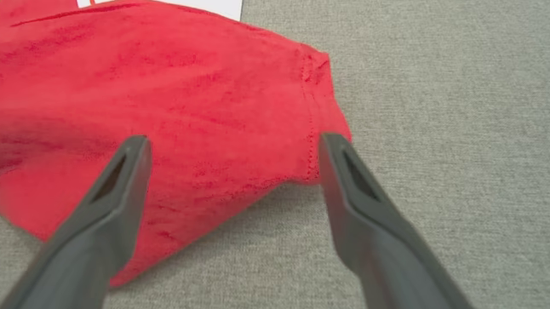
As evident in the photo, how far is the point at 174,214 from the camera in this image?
165 mm

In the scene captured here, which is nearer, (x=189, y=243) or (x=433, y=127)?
(x=189, y=243)

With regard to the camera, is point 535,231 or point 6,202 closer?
point 6,202

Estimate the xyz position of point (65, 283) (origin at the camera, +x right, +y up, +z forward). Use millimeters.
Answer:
(-34, -21, 67)

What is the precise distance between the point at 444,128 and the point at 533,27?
12.4 cm

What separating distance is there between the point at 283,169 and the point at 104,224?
0.099 metres

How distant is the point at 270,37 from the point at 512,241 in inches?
5.63

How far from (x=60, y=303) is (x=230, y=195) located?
0.103m

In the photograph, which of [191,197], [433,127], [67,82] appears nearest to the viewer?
[191,197]

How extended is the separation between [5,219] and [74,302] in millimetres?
158

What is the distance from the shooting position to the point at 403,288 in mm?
73

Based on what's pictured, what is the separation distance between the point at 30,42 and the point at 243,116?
0.398ft

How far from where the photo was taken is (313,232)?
191 millimetres

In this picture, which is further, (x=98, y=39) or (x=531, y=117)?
(x=531, y=117)

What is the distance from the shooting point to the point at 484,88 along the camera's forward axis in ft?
0.816

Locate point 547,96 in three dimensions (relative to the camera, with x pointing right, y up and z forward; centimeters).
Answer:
(14.8, 3.2, 24.6)

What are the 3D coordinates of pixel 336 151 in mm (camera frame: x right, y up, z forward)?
(14, 1, 100)

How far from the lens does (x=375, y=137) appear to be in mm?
223

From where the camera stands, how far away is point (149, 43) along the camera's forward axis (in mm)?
193

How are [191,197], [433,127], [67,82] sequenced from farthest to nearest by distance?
[433,127], [67,82], [191,197]

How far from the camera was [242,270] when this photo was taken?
0.181 m

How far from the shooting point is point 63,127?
0.168 m

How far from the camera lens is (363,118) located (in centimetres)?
23.1
